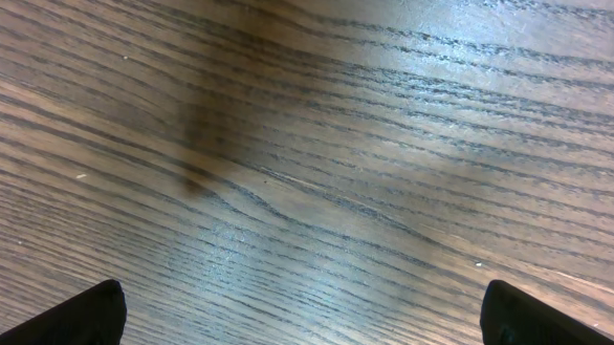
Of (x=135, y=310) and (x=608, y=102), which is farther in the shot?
(x=135, y=310)

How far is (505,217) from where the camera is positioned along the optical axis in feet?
0.379

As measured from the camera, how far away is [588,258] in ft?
0.390

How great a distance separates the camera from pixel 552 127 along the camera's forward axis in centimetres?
10.5

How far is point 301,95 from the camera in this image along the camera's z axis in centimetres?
10.6

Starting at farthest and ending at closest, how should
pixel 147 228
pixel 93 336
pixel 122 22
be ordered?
pixel 147 228 > pixel 122 22 > pixel 93 336

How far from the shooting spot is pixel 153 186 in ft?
0.390

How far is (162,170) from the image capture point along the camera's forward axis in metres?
0.117

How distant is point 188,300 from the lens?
0.135 metres

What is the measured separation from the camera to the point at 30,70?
108mm

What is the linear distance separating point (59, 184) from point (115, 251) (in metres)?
0.032

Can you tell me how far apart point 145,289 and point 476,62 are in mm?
144

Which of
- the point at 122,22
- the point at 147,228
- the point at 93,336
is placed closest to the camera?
the point at 93,336

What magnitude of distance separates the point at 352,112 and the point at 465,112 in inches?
1.35

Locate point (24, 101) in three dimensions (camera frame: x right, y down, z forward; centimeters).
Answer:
(-9.5, -2.4, 11.1)

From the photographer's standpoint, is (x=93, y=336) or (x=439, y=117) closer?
(x=93, y=336)

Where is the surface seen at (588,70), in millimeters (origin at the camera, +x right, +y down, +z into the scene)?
(80, -29, 99)

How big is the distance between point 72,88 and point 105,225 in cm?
5.1

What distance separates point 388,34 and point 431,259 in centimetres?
7.8

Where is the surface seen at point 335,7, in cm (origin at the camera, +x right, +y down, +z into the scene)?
(0.8, -4.7, 9.7)

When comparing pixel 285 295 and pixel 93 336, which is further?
pixel 285 295

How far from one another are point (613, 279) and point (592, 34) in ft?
0.279

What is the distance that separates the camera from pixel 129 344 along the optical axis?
14.6 cm
